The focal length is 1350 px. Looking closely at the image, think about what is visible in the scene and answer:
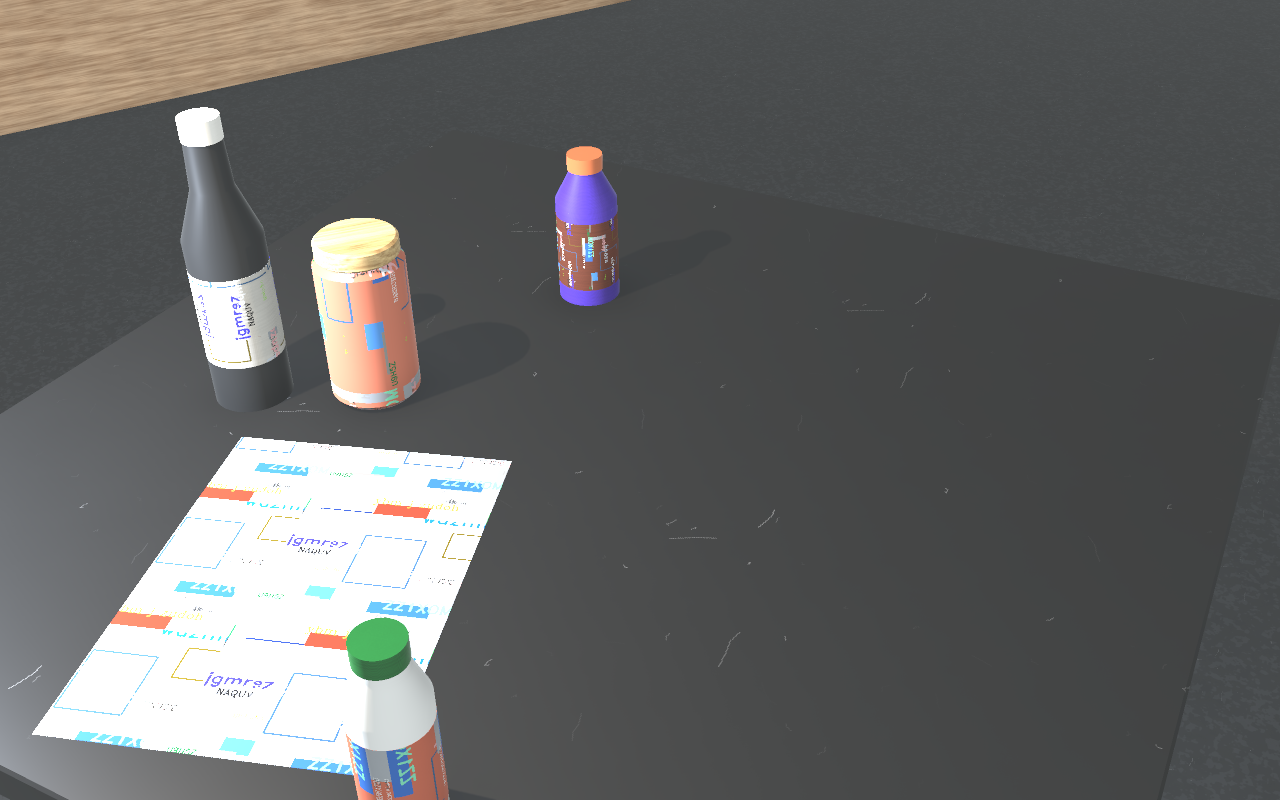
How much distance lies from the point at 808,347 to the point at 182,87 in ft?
9.830

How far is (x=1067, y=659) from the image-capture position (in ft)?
2.669

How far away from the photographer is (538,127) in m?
3.446

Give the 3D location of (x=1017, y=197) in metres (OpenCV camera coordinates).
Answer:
(0.859, -0.461, 3.067)

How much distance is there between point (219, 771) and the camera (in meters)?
0.752

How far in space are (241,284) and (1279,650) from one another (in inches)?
60.45

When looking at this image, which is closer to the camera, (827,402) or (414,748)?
(414,748)

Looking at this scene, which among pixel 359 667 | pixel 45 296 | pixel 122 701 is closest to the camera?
pixel 359 667

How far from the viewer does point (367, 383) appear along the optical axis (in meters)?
1.025

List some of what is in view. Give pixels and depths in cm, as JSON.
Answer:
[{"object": "bottle", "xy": [587, 231], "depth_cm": 113.4}]

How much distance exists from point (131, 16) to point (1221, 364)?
3.150 m

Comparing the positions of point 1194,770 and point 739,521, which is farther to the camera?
point 1194,770

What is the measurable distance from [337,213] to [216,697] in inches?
25.48

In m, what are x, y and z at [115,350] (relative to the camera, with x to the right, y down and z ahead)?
(-0.438, -0.041, 1.125)

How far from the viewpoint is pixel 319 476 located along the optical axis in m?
0.976

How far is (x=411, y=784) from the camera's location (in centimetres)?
67.9

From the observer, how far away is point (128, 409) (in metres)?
1.052

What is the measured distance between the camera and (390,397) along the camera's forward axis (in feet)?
3.404
